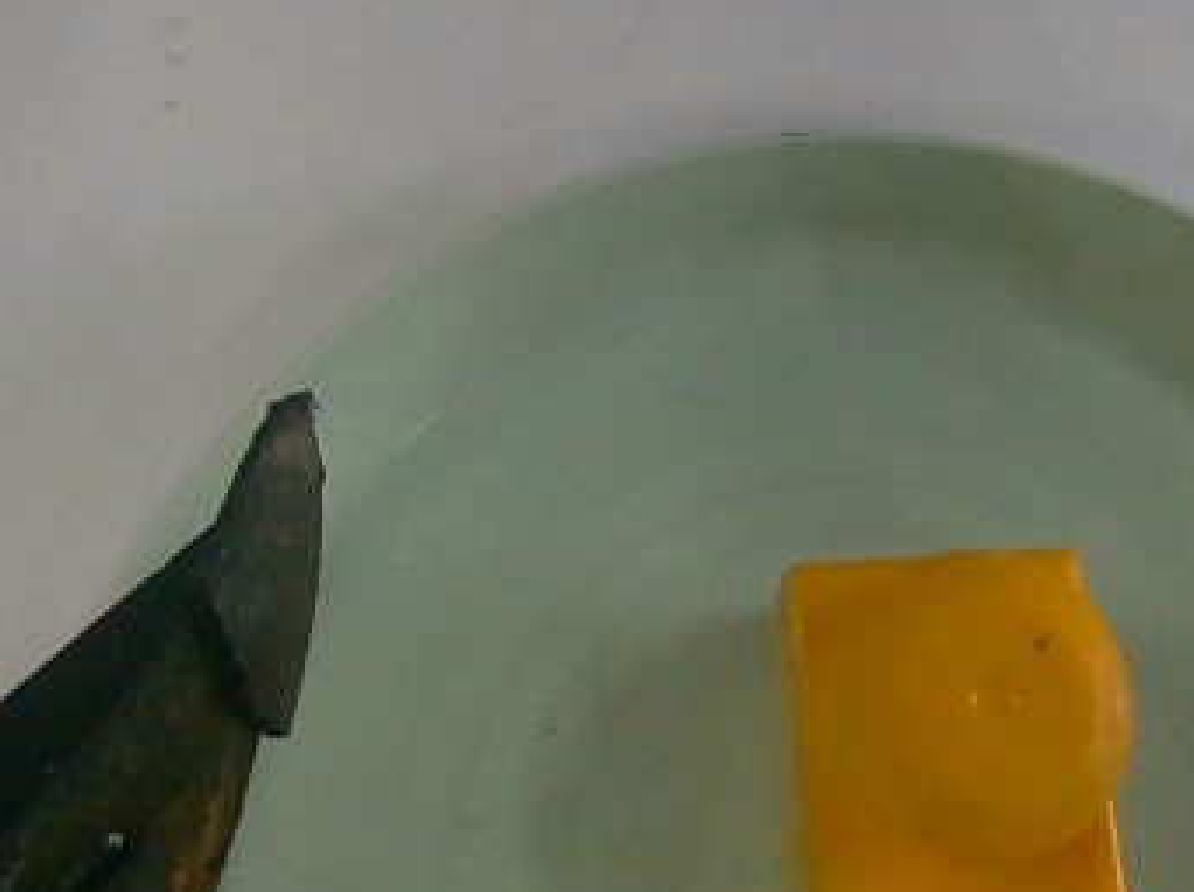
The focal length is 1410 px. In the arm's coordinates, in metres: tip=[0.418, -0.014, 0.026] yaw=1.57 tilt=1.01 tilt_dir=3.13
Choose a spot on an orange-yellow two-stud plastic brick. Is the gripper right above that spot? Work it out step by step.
Orange-yellow two-stud plastic brick: at (971, 809)
Where the gripper would land: (855, 639)
Offset right in the picture ≈ 0.010 m
Offset up in the picture ≈ -0.014 m
Picture right, in the arm's axes = (cos(yaw), sin(yaw)) = (cos(1.57), sin(1.57)) = (0.001, 1.000)
Picture up, in the arm's axes = (-sin(yaw), cos(yaw)) = (-1.000, 0.001)
Move = offset right * picture right + offset up * picture up = 0.010 * (0.001, 1.000) + (-0.014) * (-1.000, 0.001) = (0.014, 0.010) m
New position = tip + move = (0.418, -0.014) + (0.014, 0.010) = (0.432, -0.004) m
Distance to move = sqrt(0.014^2 + 0.010^2) = 0.017 m
Lined up (within 0.02 m)? 0.017 < 0.02, so yes
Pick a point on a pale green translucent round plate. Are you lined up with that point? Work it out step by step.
Pale green translucent round plate: at (660, 390)
Where the gripper would land: (855, 639)
Offset right in the picture ≈ -0.020 m
Offset up in the picture ≈ 0.043 m
Picture right, in the arm's axes = (cos(yaw), sin(yaw)) = (cos(1.57), sin(1.57)) = (0.001, 1.000)
Picture up, in the arm's axes = (-sin(yaw), cos(yaw)) = (-1.000, 0.001)
Move = offset right * picture right + offset up * picture up = -0.020 * (0.001, 1.000) + 0.043 * (-1.000, 0.001) = (-0.043, -0.020) m
New position = tip + move = (0.418, -0.014) + (-0.043, -0.020) = (0.375, -0.034) m
Distance to move = sqrt((-0.043)^2 + (-0.020)^2) = 0.047 m
Lined up (within 0.02 m)? 0.047 >= 0.02, so no
